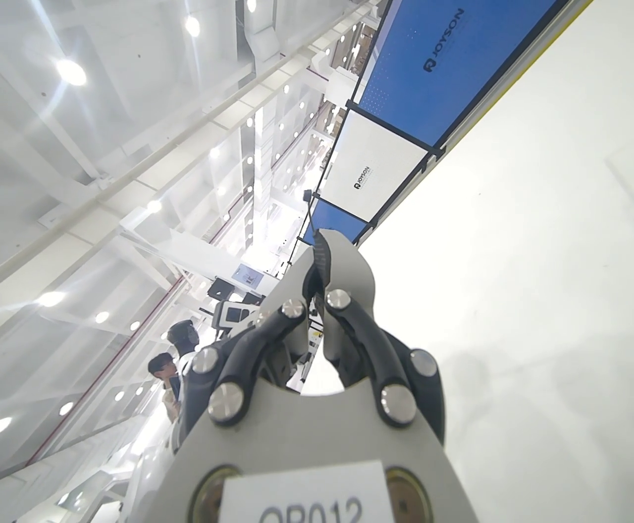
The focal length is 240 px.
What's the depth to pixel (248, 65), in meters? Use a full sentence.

Pixel (248, 65) is at a depth of 7.789 m.

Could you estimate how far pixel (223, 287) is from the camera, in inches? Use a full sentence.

Relative to the camera, pixel (223, 287) sits at a depth of 229.6 in.

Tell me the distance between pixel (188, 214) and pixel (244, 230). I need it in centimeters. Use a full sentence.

distance from pixel (188, 214) to pixel (244, 230) is roughly 214.7 cm

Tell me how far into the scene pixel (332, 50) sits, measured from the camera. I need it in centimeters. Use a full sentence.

Pixel (332, 50) sits 973.3 cm from the camera.

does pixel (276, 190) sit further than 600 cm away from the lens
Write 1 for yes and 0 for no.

1

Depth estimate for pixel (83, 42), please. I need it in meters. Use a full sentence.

The camera is separated from pixel (83, 42) by 4.402 m.

